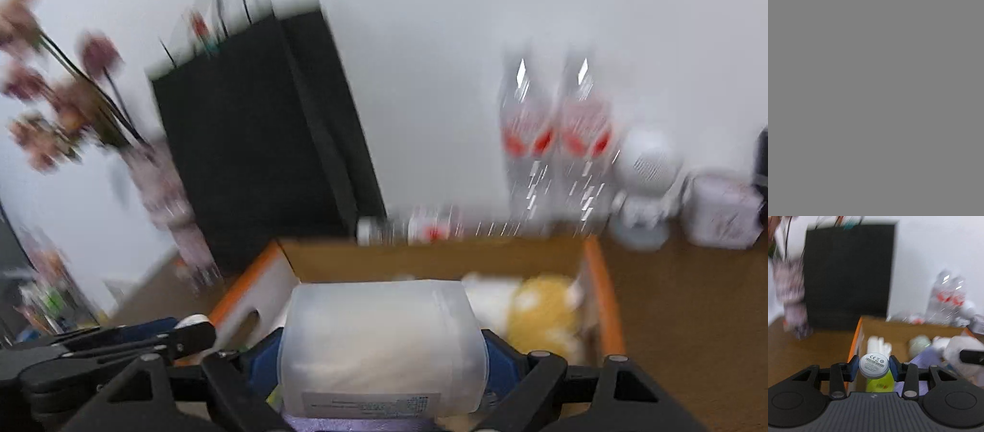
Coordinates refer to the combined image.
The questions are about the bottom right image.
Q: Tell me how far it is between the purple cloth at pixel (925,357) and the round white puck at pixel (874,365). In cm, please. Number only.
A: 15.2
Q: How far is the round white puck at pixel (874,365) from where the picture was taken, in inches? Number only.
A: 5.2
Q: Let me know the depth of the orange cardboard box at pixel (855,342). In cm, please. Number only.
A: 23.1
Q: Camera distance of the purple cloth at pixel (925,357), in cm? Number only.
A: 23.8
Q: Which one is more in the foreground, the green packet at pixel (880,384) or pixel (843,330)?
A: green packet at pixel (880,384)
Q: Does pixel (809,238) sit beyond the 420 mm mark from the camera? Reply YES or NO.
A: NO.
